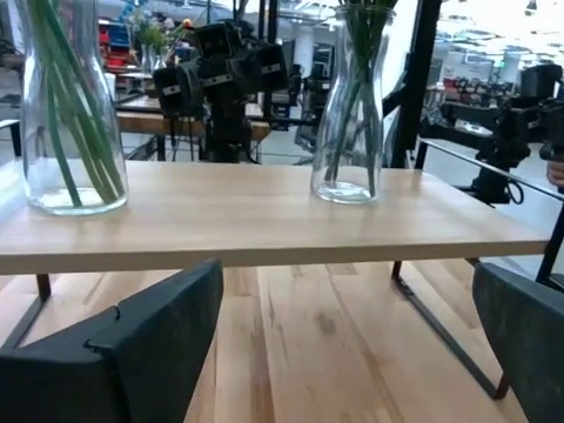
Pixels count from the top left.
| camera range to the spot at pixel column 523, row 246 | 26 centimeters. |
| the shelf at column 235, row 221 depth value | 25 centimeters. |
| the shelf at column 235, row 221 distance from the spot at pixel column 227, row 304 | 19 centimeters. |
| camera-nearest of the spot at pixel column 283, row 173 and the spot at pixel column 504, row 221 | The spot at pixel column 504, row 221. |
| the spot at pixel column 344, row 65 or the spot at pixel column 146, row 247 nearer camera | The spot at pixel column 146, row 247. |
